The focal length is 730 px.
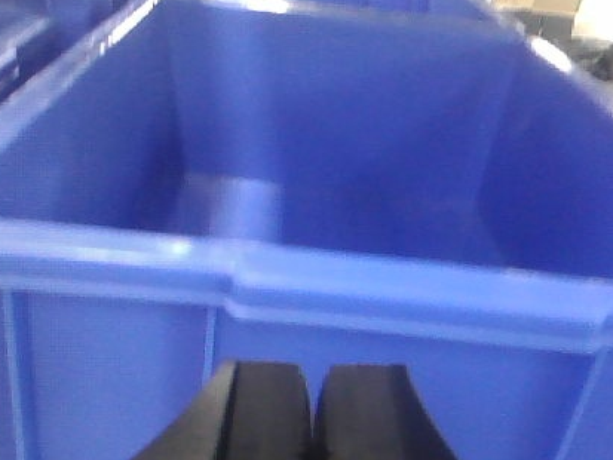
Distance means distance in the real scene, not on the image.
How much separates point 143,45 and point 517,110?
322 mm

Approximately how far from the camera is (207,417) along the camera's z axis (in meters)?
0.100

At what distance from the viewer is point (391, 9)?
3.656ft

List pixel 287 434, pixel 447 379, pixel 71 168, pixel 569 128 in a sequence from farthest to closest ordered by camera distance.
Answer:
pixel 569 128 > pixel 71 168 > pixel 447 379 > pixel 287 434

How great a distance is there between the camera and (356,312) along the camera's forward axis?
242 mm

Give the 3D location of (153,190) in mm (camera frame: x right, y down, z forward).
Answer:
(-131, -34, 625)

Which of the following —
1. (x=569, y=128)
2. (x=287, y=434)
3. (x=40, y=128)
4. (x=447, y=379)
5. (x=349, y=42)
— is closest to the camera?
(x=287, y=434)

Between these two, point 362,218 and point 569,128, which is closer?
point 569,128

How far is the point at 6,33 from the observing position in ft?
1.566

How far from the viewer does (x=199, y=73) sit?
0.669 m

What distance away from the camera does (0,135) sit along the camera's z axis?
314 millimetres

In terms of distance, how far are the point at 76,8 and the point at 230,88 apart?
163mm

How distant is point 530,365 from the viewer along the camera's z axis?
0.263 meters

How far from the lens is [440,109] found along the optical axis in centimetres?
68.6

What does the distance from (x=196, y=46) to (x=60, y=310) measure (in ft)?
1.476

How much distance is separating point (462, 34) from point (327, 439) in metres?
0.618

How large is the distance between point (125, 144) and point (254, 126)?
0.626 feet

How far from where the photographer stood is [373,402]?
0.356ft

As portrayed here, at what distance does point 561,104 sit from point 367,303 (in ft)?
1.229

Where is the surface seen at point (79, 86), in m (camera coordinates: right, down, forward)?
(-0.127, -0.080, 0.410)

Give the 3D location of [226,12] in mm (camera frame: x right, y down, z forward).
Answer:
(-71, -192, 649)

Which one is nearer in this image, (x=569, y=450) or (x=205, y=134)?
(x=569, y=450)

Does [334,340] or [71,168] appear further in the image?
[71,168]
